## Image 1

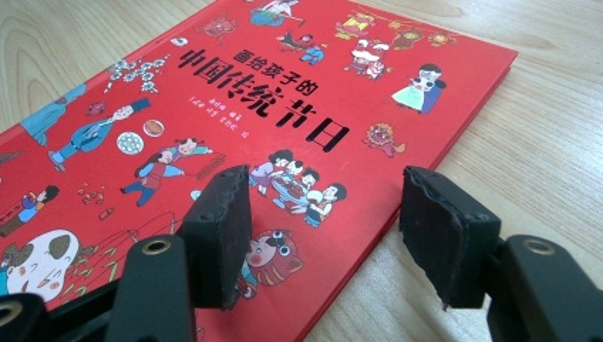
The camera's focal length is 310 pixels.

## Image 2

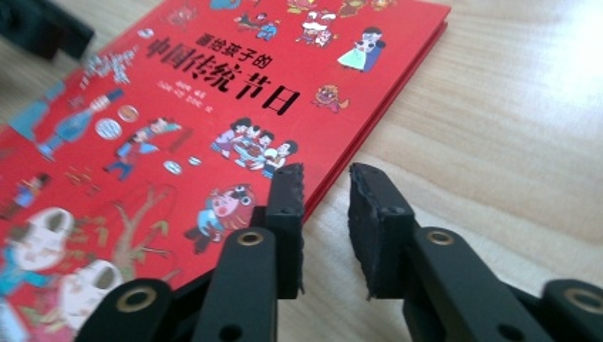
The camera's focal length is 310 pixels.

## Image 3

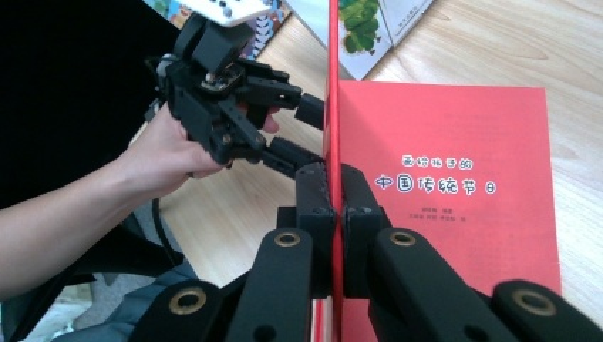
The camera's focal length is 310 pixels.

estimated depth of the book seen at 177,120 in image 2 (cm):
14.3
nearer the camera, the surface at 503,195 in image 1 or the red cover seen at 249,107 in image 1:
surface at 503,195 in image 1
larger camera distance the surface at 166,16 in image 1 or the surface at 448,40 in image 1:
surface at 166,16 in image 1
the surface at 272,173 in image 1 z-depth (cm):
11.2
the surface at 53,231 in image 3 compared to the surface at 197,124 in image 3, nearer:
surface at 197,124 in image 3
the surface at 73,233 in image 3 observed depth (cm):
29.9
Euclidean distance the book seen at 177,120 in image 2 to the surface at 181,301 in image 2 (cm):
10.1
